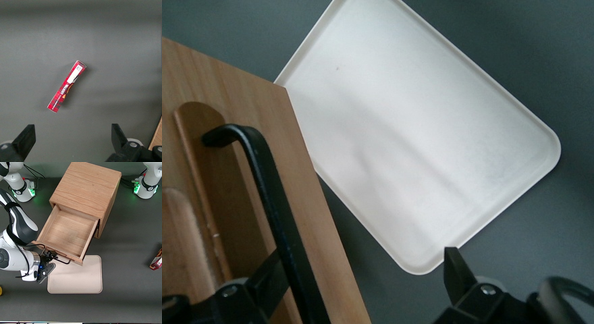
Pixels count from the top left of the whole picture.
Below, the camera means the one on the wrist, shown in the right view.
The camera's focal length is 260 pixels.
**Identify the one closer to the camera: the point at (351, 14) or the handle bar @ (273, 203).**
the handle bar @ (273, 203)

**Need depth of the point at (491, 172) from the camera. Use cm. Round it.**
34 cm

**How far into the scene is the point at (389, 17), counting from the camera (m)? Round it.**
0.37 m

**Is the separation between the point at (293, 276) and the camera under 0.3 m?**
yes

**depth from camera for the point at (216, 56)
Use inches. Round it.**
18 in

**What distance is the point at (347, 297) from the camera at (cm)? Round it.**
21 cm

